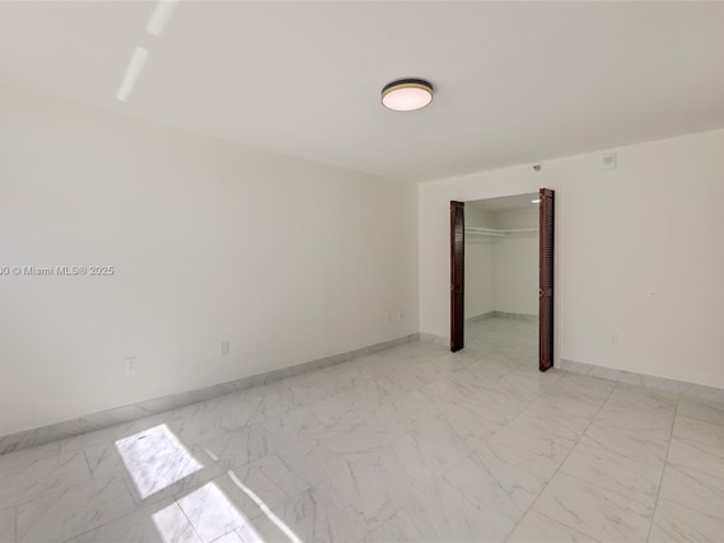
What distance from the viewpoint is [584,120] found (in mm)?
2886

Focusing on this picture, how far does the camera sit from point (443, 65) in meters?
2.04

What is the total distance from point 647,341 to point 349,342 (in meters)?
3.20

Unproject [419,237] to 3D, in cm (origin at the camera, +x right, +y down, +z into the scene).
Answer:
(89, -54, 546)

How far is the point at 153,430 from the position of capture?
266cm

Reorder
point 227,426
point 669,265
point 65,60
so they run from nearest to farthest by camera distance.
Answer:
point 65,60, point 227,426, point 669,265

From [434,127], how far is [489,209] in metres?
4.35

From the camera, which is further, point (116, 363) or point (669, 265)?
point (669, 265)

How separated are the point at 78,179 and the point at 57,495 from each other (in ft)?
6.89

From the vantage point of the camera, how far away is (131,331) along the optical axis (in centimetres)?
282

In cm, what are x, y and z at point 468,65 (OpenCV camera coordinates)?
(62, -121, 204)

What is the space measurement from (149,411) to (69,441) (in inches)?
21.1

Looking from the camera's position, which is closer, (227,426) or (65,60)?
(65,60)

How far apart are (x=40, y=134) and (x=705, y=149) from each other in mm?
5445

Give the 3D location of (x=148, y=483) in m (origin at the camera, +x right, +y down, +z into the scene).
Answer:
(-1.26, 1.25, 2.03)

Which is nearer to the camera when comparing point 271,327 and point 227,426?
point 227,426

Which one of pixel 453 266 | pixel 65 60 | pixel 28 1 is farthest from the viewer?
pixel 453 266

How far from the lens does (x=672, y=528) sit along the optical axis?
1.70m

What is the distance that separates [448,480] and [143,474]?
6.10 ft

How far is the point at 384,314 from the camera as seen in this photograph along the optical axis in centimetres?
495

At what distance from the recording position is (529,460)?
2.26m

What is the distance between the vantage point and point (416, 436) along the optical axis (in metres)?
2.58

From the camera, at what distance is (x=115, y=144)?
8.96ft
